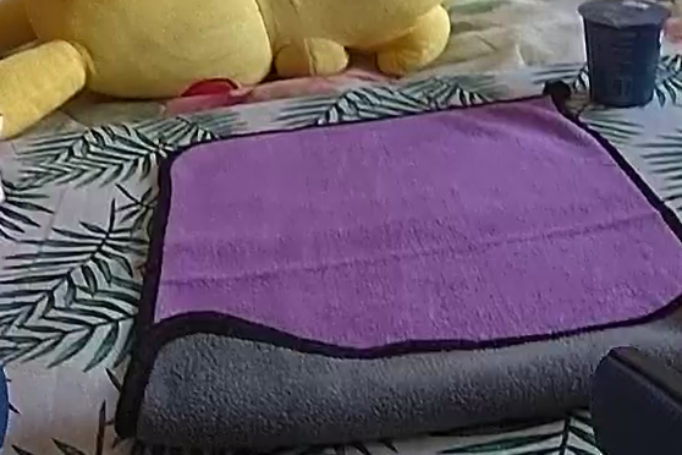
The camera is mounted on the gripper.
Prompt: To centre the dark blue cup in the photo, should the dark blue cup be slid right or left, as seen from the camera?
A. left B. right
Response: A

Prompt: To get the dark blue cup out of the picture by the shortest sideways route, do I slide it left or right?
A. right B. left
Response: A

